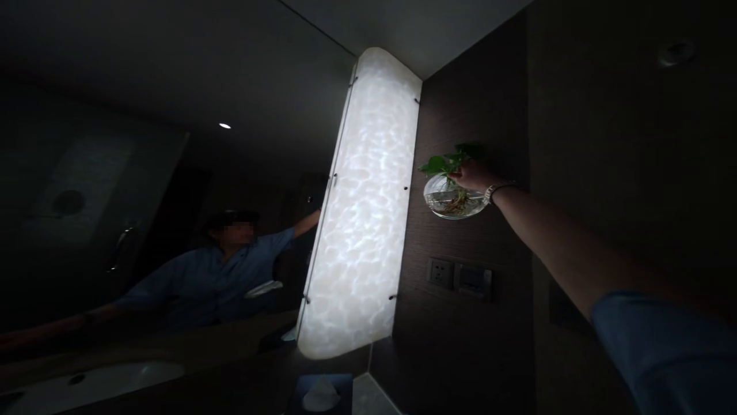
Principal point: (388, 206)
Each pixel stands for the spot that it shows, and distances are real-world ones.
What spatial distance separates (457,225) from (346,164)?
40.8 cm

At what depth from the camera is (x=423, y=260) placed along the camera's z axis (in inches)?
21.14

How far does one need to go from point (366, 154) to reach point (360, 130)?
0.11 m

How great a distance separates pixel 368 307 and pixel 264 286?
0.73m

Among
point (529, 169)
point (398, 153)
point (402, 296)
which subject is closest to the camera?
point (529, 169)

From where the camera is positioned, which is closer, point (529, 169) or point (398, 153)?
point (529, 169)

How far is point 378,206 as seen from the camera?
57.5 cm

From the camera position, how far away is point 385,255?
1.888 ft

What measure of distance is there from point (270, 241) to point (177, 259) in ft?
1.17

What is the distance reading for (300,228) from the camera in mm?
1114

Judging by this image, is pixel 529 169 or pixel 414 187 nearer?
pixel 529 169

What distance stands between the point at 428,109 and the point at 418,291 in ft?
2.80

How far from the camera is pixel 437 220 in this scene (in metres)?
0.54

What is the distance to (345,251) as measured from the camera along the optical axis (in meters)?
0.50

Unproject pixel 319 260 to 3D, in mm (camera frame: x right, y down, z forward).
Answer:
(-194, 203, 516)

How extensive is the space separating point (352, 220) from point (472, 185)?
0.33 metres

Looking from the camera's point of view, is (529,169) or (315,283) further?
(315,283)

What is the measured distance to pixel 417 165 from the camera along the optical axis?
0.67 m

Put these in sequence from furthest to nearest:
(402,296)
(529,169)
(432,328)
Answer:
(402,296) → (432,328) → (529,169)

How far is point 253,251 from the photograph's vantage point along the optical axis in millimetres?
932

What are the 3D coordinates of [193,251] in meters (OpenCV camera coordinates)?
(-0.903, 0.278, 0.847)

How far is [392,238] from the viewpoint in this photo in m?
0.60

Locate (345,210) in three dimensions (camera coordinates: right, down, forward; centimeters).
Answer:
(-12.3, 1.4, 52.4)
